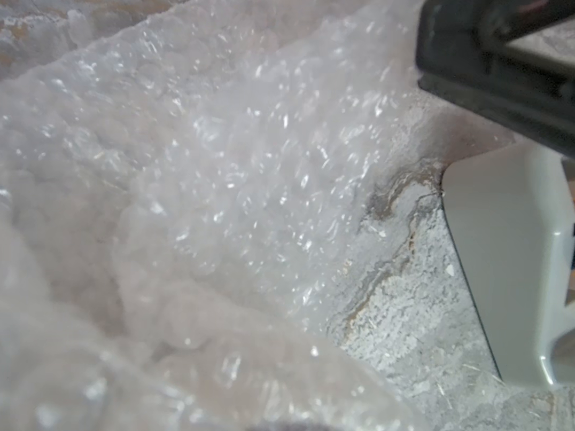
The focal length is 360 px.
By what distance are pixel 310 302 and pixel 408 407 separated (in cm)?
6.5

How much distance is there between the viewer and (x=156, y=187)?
0.143 m

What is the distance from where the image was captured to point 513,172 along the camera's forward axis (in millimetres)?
170

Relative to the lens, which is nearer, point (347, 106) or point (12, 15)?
point (12, 15)

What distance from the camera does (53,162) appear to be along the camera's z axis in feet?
0.425

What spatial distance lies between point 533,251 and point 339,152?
0.095 metres

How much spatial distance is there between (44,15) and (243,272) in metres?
0.122

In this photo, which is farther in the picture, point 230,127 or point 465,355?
point 465,355

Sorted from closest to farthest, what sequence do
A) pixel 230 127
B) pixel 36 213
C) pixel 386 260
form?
pixel 36 213 < pixel 230 127 < pixel 386 260

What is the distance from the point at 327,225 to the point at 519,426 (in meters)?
0.152

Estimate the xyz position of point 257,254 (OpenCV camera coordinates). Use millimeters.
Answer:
(-14, 16, 154)

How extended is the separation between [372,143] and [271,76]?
0.196ft

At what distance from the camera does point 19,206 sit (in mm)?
123

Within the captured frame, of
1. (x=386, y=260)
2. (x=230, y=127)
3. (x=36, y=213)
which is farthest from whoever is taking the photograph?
(x=386, y=260)

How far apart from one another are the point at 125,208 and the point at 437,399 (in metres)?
0.170

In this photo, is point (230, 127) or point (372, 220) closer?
point (230, 127)

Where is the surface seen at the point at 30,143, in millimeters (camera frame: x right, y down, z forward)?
(-95, -25, 128)

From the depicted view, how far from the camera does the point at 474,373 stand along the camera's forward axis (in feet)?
0.628

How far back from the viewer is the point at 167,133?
148 mm

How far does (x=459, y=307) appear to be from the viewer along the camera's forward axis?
19.5 cm

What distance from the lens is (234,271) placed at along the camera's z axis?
149 millimetres

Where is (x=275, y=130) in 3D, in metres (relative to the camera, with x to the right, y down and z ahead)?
(-0.006, -0.036, 0.168)

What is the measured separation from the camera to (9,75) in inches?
5.09
